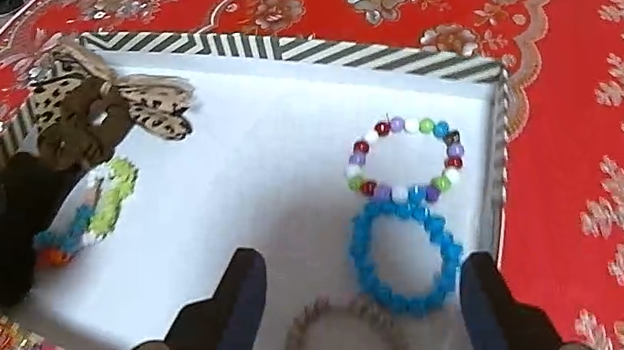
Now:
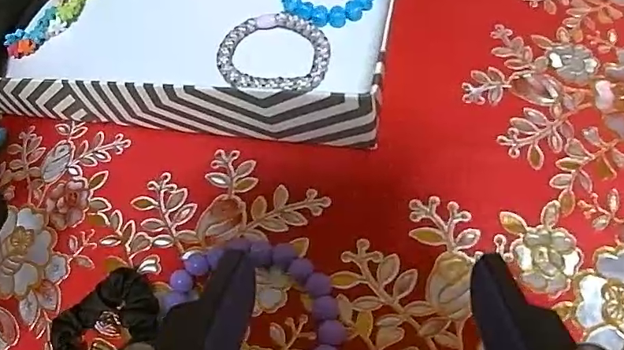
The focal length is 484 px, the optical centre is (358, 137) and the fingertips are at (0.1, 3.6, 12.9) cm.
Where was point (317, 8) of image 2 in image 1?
[395, 295]
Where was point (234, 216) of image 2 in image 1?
out of view
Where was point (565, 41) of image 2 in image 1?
out of view
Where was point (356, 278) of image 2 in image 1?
out of view
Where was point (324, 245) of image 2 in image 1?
out of view
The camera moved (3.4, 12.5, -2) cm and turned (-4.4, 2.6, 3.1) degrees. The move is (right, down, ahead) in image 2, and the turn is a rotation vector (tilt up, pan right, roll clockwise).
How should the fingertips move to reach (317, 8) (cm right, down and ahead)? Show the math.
Same point in image 1: (395, 295)
Lens distortion: small
Without the rotation = (395, 295) rotated by (4.4, -2.6, -3.1) degrees = (380, 253)
Disparity in y = 253 - 8 = 245 px
Pixels from centre = 253 - 137 = 116 px
Depth = (focal length · move down - pixels from centre · move ahead) / disparity = (484 · 12.5 - 116 · (-2)) / 245 = (6050 - (-232)) / 245 = 6282 / 245 = 25.6 cm
Right of the camera ≈ -2.2 cm
Down from the camera ≈ -7.1 cm
From the fingertips = (right, down, depth) - fingertips = (-2.2, -7.1, 25.6) - (0.1, 3.6, 12.9) = (-2.3, -10.7, 12.7) cm
Between the fingers? no
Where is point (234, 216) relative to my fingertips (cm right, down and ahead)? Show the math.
Same point in image 1: out of view, so can't triangulate
Estimated depth ≈ 19.4 cm
Right of the camera ≈ -5.1 cm
Down from the camera ≈ 3.3 cm
From the fingertips = (right, down, depth) - fingertips = (-5.1, 3.3, 19.4) - (0.1, 3.6, 12.9) = (-5.2, -0.3, 6.5) cm
Between the fingers? no
